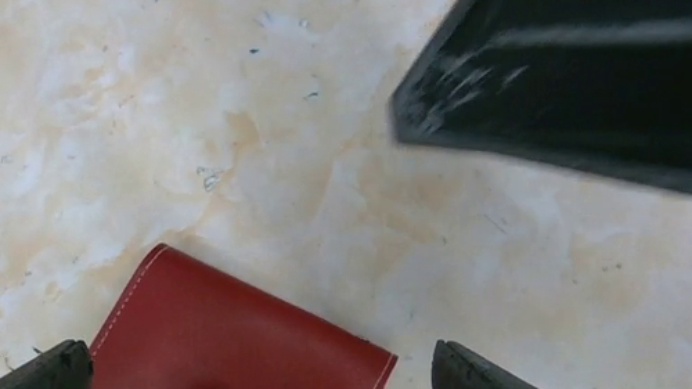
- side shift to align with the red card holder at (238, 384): left by 0.8 centimetres
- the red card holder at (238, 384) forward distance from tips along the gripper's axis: 3.4 centimetres
